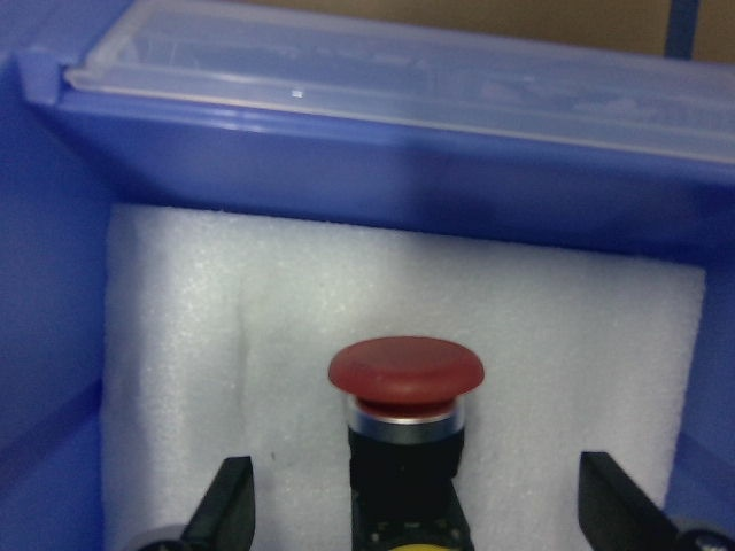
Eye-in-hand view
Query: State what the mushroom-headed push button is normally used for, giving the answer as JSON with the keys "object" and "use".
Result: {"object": "mushroom-headed push button", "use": "pressed by hand to operate a switch, often to stop a machine in an emergency"}
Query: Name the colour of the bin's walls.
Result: Blue
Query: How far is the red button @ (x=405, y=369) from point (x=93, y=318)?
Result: about 8.6 centimetres
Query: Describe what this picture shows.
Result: A red mushroom-headed push button with a black body sits on white foam inside a blue plastic bin, with two dark gripper fingers at the bottom of the view.
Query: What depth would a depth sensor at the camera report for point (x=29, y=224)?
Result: about 11.3 centimetres
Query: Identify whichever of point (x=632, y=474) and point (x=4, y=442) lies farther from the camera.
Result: point (x=632, y=474)
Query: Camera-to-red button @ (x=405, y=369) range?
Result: about 13.1 centimetres
